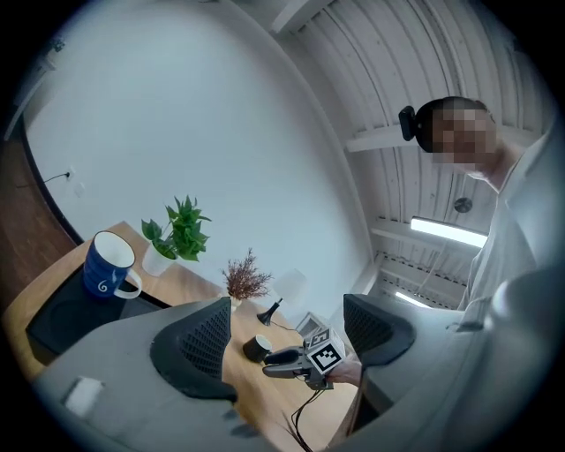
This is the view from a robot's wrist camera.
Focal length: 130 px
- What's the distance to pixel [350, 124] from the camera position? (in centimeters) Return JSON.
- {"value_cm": 141.6}
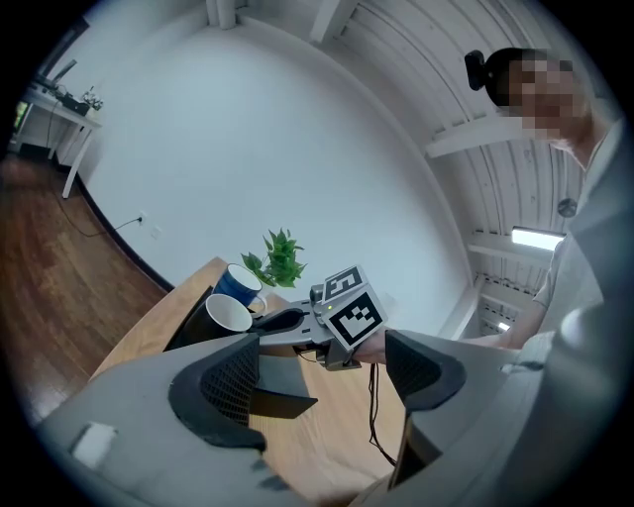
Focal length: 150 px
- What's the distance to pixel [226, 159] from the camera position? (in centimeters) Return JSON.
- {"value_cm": 93.3}
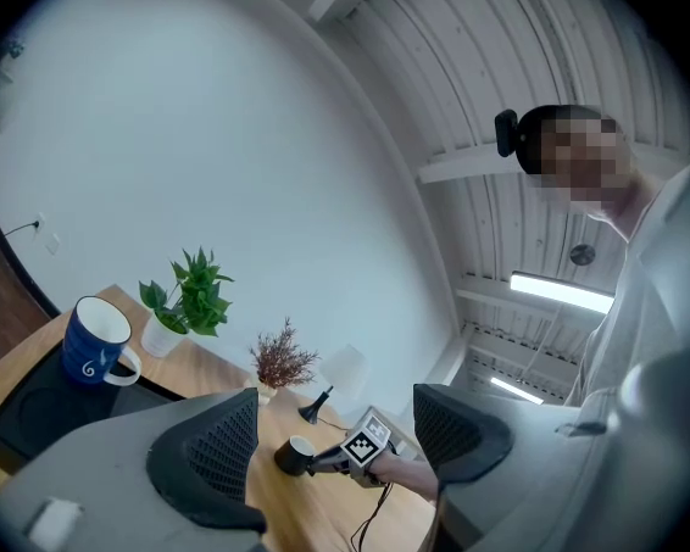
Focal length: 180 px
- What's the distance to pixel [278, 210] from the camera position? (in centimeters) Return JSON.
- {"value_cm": 104.6}
